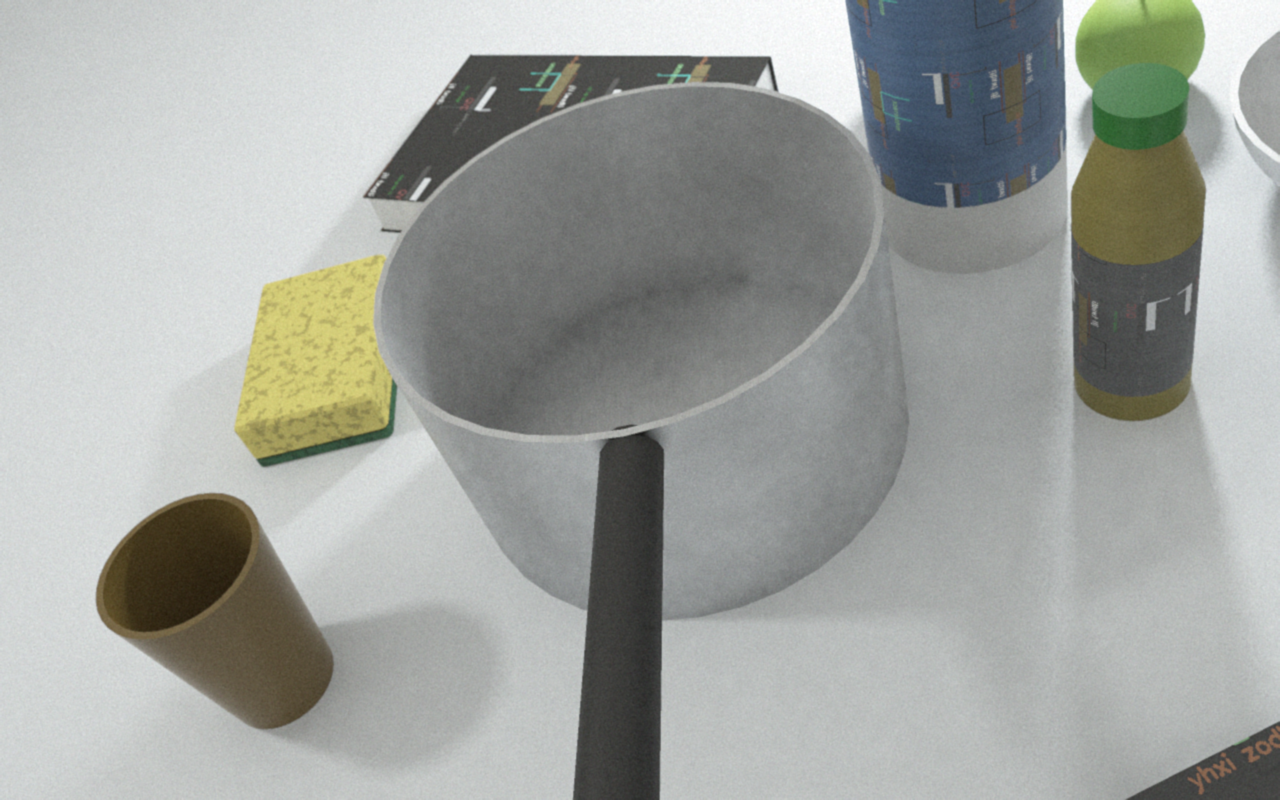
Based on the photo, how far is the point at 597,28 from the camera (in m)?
0.820

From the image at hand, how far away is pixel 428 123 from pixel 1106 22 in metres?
0.375

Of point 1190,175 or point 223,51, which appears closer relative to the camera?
point 1190,175

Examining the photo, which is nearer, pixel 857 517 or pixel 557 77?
pixel 857 517

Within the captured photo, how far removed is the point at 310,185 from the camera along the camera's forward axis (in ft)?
2.569

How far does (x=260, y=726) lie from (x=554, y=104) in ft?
1.252

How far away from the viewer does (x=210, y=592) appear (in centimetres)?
51.8

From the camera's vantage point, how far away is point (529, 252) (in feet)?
1.921

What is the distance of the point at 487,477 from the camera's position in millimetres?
461

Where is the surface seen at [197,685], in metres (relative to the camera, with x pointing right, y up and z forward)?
(-0.169, -0.109, 0.484)

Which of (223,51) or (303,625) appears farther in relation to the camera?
(223,51)

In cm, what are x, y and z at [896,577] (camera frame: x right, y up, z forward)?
(9.9, -6.8, 48.8)

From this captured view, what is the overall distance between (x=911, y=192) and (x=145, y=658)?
39.7 centimetres

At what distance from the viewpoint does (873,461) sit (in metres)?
0.491

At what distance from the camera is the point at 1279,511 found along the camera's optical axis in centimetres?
46.5

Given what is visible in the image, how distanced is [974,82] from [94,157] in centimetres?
63.2

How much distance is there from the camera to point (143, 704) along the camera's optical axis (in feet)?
1.779

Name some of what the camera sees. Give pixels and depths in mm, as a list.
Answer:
- sponge (316, 367): 616 mm
- cup (237, 636): 465 mm
